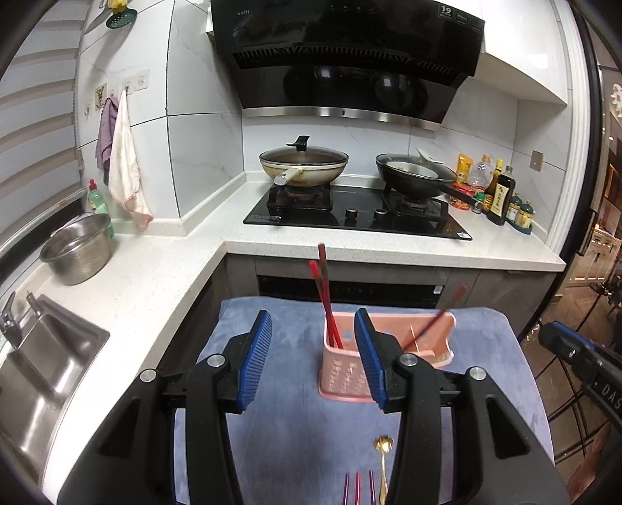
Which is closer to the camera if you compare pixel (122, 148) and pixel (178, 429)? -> pixel (178, 429)
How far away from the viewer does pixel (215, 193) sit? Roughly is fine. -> about 0.83 m
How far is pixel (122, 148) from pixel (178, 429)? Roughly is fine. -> about 0.68 m
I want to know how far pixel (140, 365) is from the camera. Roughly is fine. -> about 0.28 m
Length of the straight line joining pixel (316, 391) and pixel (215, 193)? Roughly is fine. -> about 0.76 m
